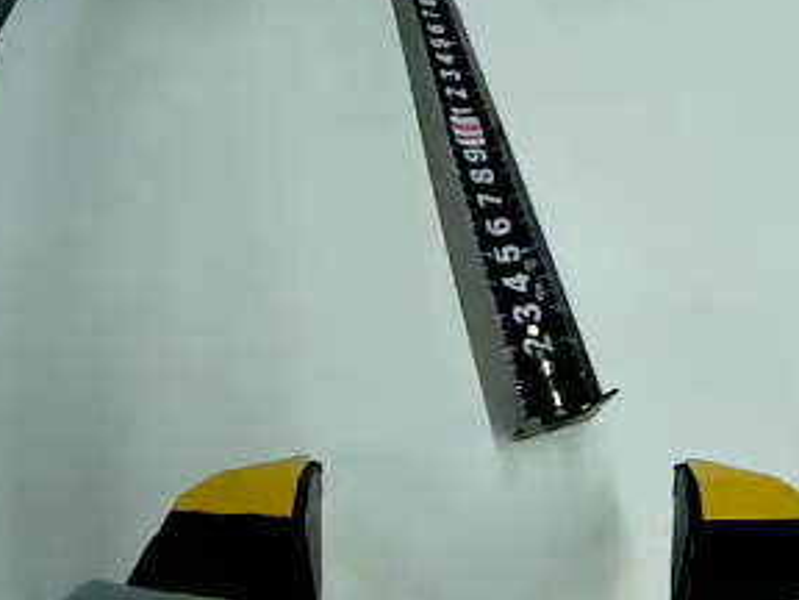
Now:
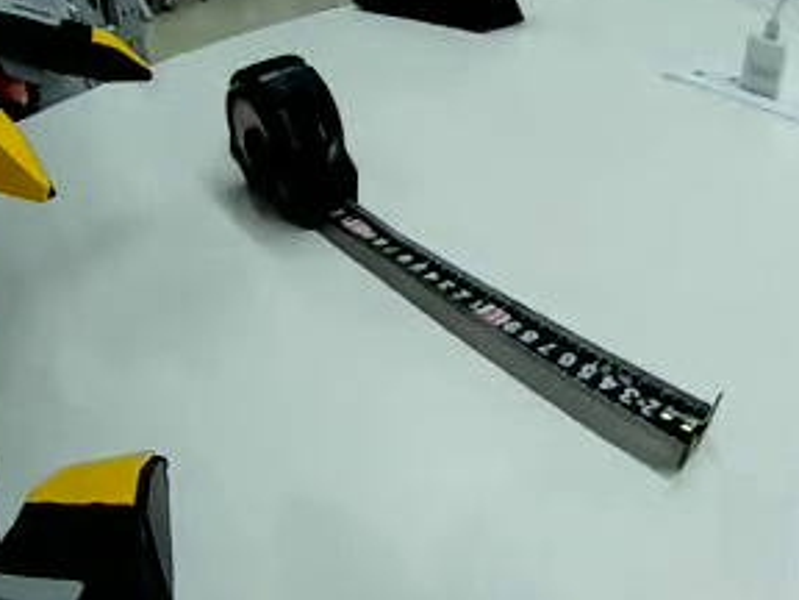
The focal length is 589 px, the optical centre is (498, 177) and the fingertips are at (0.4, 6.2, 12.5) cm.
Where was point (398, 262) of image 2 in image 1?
[426, 29]
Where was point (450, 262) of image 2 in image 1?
[477, 55]
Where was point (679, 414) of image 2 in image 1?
[560, 376]
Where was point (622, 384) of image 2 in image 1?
[532, 295]
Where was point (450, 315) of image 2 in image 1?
[432, 111]
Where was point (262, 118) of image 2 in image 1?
out of view
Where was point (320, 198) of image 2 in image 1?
out of view
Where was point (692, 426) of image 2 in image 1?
[564, 403]
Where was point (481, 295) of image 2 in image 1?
[476, 104]
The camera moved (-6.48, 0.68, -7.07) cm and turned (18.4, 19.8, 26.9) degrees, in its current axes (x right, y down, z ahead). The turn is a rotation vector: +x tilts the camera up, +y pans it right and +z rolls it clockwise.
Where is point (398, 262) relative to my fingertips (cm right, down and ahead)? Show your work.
Same point in image 1: (426, 29)
Lens distortion: small
With the camera's turn undone = (426, 29) rotated by (-18.4, -19.8, -26.9) degrees = (188, 315)
Disparity in x = 188 - 398 = -210 px
Pixels from centre = 188 - 498 = -310 px
Depth = (focal length · move right - pixels from centre · move ahead) / disparity = (589 · (-6.48) - (-310) · (-7.07)) / (-210) = (-3816.72 - 2191.7) / (-210) = -6008.42 / (-210) = 28.6 cm
Right of the camera ≈ -5.0 cm
Down from the camera ≈ 4.2 cm
Offset = (right, down, depth) - fingertips = (-5.0, 4.2, 28.6) - (0.4, 6.2, 12.5) = (-5.4, -2.0, 16.1) cm
Between the fingers? no
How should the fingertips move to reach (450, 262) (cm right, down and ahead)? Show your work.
Same point in image 1: (477, 55)
Lens distortion: small
With the camera's turn undone = (477, 55) rotated by (-18.4, -19.8, -26.9) degrees = (256, 314)
Disparity in x = 256 - 450 = -194 px
Pixels from centre = 256 - 498 = -242 px
Depth = (focal length · move right - pixels from centre · move ahead) / disparity = (589 · (-6.48) - (-242) · (-7.07)) / (-194) = (-3816.72 - 1710.94) / (-194) = -5527.66 / (-194) = 28.5 cm
Right of the camera = (x - centre x) · depth / focal length = (450 - 498) · 28.5 / 589 = -2.3 cm
Down from the camera = (y - centre y) · depth / focal length = (262 - 177) · 28.5 / 589 = 4.1 cm
Offset = (right, down, depth) - fingertips = (-2.3, 4.1, 28.5) - (0.4, 6.2, 12.5) = (-2.7, -2.1, 16.0) cm
Between the fingers? no
